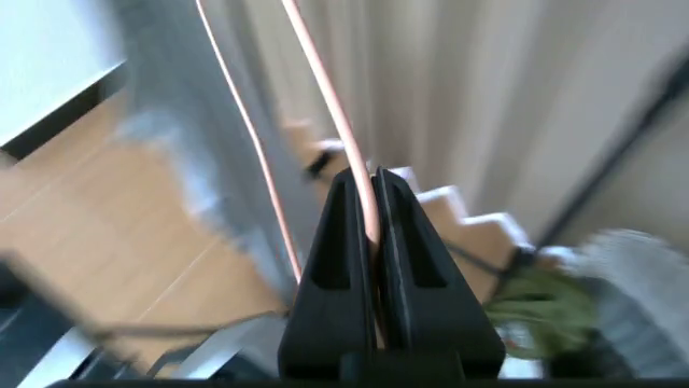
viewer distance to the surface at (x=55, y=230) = 130.6 cm
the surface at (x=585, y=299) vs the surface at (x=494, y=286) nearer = the surface at (x=585, y=299)
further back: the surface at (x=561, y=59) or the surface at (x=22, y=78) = the surface at (x=22, y=78)
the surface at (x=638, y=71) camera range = 56.5 cm
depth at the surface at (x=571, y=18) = 57.4 cm
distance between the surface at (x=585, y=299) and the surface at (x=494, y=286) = 53.4 cm
